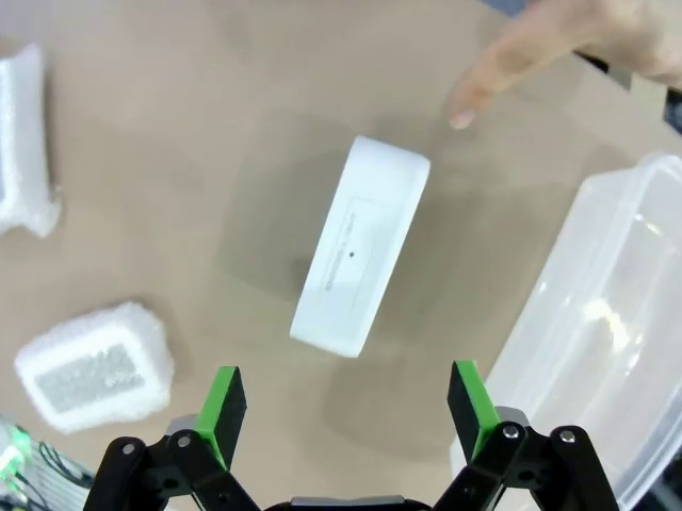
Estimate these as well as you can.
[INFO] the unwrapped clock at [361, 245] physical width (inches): 1.9
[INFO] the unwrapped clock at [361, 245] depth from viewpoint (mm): 224
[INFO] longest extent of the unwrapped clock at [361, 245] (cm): 13.1
